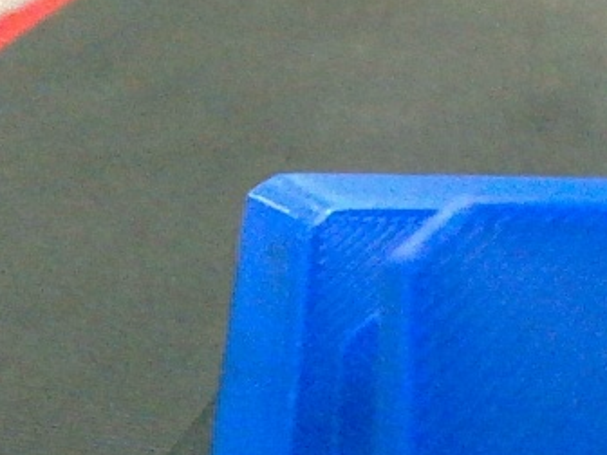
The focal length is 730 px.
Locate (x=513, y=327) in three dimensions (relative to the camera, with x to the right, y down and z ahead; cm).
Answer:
(1.9, 0.9, 6.5)

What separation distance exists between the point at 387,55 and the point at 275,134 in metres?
0.177

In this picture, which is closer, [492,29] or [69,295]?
[69,295]

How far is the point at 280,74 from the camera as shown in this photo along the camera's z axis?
2.221ft

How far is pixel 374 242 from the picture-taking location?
72mm

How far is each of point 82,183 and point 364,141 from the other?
0.683ft

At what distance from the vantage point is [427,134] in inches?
22.80

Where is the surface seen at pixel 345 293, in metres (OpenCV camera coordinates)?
(0.004, 0.006, 0.071)

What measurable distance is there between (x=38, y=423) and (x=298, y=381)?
348mm

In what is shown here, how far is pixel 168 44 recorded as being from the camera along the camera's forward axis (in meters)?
0.744

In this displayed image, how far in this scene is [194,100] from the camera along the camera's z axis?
2.115 feet

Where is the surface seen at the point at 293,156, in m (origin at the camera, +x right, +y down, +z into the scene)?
(-0.007, -0.055, 0.564)

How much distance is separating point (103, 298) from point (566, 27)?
0.552 m

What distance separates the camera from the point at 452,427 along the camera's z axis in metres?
0.061

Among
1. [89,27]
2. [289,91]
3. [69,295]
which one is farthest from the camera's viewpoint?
[89,27]

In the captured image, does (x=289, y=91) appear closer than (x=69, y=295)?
No

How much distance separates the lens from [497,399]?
0.063 m

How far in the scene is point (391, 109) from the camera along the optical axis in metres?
0.616

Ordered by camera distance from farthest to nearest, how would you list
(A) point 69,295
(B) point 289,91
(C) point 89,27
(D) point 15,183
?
(C) point 89,27 → (B) point 289,91 → (D) point 15,183 → (A) point 69,295

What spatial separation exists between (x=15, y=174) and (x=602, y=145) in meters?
0.444

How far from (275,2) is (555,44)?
1.035ft

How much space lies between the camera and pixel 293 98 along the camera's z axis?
0.639m
